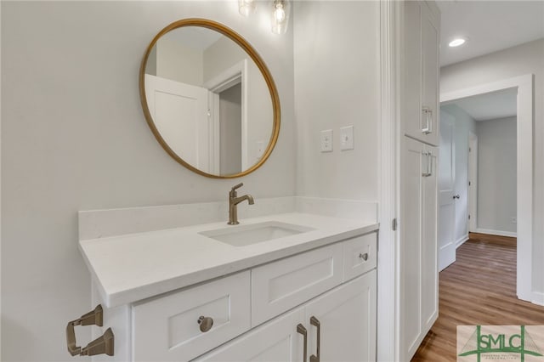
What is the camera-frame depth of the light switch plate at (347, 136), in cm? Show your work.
Edge pixels: (346, 126), (347, 150)
Physical size parallel to the image plane ≈ 12.9 cm
Apparent size = √((347 - 346)² + (150 - 126)²) = 24 px
Focal length ≈ 250 px
Distance from the camera = focal length × physical size / apparent size = 250 × 12.9 / 24 = 134.4 cm
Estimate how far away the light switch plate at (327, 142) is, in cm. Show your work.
Edge pixels: (326, 129), (326, 152)
Physical size parallel to the image plane ≈ 12.9 cm
Apparent size = 152 - 129 = 23 px
Distance from the camera = focal length × physical size / apparent size = 250 × 12.9 / 23 = 140.2 cm
